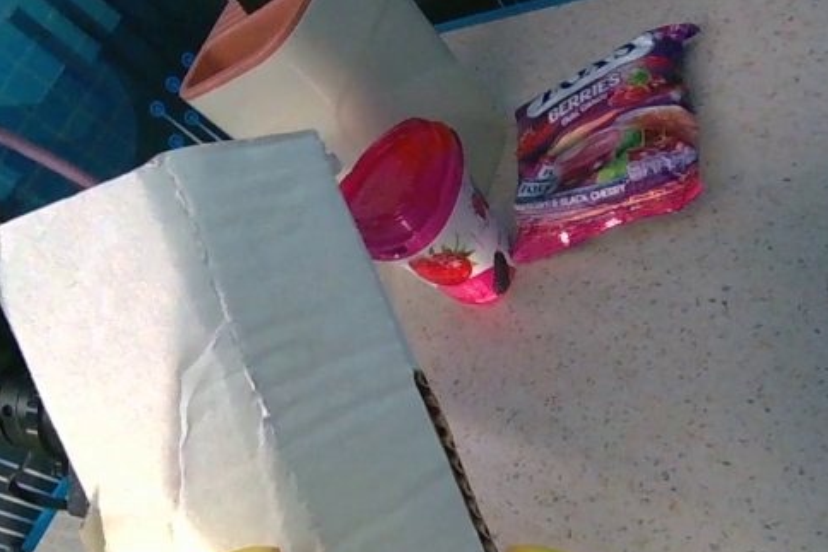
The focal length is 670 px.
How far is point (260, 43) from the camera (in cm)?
41.4
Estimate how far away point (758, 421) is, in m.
0.308
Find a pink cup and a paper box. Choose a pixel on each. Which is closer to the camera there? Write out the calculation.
Pink cup: pixel (423, 217), depth ≈ 38.2 cm
Paper box: pixel (218, 358), depth ≈ 10.0 cm
Comparison: 10.0 < 38.2
Closer: paper box
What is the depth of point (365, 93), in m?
0.428
